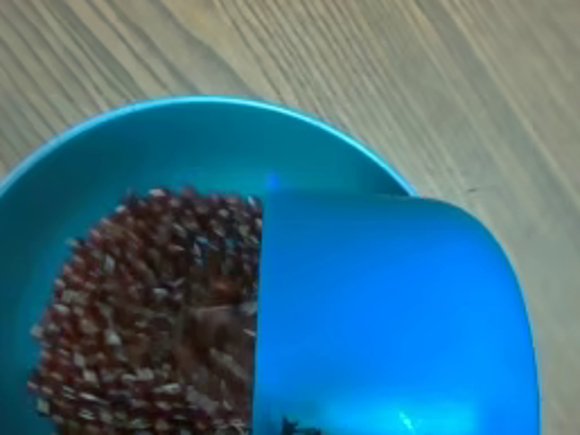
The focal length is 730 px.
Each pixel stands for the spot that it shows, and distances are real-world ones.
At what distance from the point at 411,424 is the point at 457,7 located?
28.5 centimetres

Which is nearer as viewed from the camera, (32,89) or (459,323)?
(459,323)

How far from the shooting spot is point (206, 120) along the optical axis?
0.237 metres

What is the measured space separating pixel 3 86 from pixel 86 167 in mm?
109

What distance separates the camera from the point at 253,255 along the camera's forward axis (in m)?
0.272

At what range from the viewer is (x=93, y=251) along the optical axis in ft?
0.881

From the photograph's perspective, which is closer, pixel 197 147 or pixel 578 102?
pixel 197 147

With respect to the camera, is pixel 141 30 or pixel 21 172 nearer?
pixel 21 172

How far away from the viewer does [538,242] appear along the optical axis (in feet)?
1.101

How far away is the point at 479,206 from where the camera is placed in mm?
335

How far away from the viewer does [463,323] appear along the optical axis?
9.9 centimetres

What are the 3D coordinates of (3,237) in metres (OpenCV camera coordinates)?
(-0.092, 0.006, 0.232)

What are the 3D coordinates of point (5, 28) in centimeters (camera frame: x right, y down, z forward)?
(-12.8, -8.5, 32.4)

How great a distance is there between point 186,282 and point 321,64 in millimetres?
127

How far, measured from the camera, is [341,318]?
0.319 ft

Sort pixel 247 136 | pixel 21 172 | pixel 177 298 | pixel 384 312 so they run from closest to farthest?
pixel 384 312
pixel 21 172
pixel 247 136
pixel 177 298

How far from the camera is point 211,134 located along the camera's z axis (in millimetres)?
247

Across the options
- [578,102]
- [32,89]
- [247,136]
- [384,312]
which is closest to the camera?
[384,312]

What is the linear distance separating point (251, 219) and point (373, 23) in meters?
0.124

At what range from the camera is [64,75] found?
1.064 feet

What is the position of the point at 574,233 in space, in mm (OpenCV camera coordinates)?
(130, 7, 337)

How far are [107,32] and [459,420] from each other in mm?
277

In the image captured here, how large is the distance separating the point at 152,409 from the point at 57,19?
18.0cm
